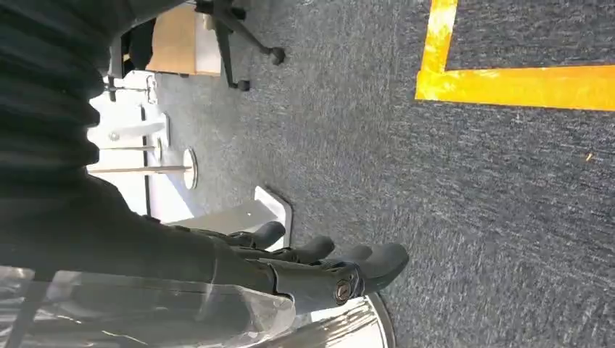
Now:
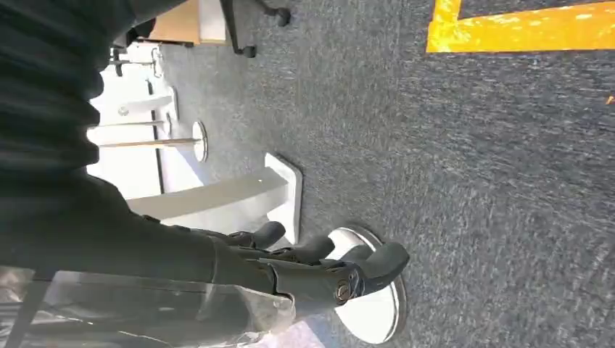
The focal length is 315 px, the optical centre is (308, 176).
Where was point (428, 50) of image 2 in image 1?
[417, 97]
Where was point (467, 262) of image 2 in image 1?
[457, 308]
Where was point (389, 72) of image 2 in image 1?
[380, 115]
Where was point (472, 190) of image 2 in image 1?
[460, 235]
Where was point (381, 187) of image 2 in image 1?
[371, 227]
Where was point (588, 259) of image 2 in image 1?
[577, 312]
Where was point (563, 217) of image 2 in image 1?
[550, 269]
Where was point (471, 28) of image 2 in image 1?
[457, 80]
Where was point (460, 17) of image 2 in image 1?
[446, 69]
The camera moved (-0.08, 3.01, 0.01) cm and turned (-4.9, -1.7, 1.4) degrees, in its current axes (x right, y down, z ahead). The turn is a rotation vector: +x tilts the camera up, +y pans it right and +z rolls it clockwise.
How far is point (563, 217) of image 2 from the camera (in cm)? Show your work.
In image 1: (550, 269)
Lens distortion: small
With the camera's turn undone = (550, 269) rotated by (4.9, 1.7, -1.4) degrees = (562, 236)
Disparity in y = 236 - 217 = 19 px
Pixels from centre = 236 - 176 = 60 px
Depth = (focal length * move down - pixels from centre * move ahead) / disparity = (315 * 3.01 - 60 * 0.01) / 19 = (948.15 - 0.6) / 19 = 947.55 / 19 = 49.9 cm
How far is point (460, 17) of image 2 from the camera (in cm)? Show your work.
In image 1: (446, 69)
Lens distortion: small
With the camera's turn undone = (446, 69) rotated by (4.9, 1.7, -1.4) degrees = (459, 33)
Disparity in y = 33 - 17 = 16 px
Pixels from centre = 33 - 176 = -143 px
Depth = (focal length * move down - pixels from centre * move ahead) / disparity = (315 * 3.01 - (-143) * 0.01) / 16 = (948.15 - (-1.43)) / 16 = 949.58 / 16 = 59.3 cm
